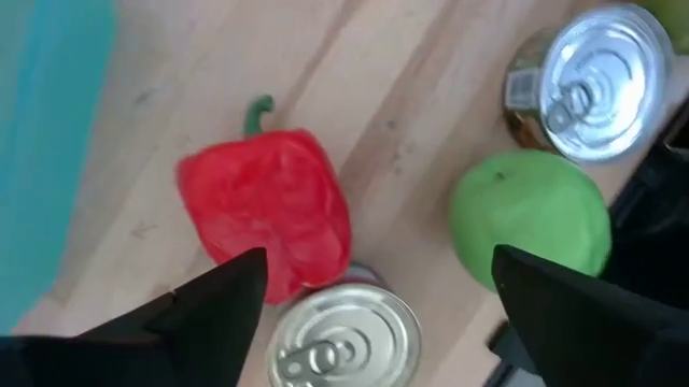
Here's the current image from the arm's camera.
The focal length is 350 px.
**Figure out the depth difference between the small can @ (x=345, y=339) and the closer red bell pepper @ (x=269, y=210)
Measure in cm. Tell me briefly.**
The small can @ (x=345, y=339) is 4.5 cm farther back.

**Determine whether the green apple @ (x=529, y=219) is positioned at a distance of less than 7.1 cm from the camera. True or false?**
false

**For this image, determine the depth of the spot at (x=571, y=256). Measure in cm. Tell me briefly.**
Looks like 16.0 cm.

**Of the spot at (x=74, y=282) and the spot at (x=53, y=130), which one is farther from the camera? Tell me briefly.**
Looks like the spot at (x=74, y=282).

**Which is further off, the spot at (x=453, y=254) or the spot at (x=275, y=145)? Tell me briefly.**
Farther: the spot at (x=453, y=254)

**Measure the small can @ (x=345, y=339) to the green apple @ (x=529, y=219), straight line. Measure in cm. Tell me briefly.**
Looks like 11.0 cm.

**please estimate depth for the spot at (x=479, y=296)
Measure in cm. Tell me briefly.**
Estimated at 24.6 cm.

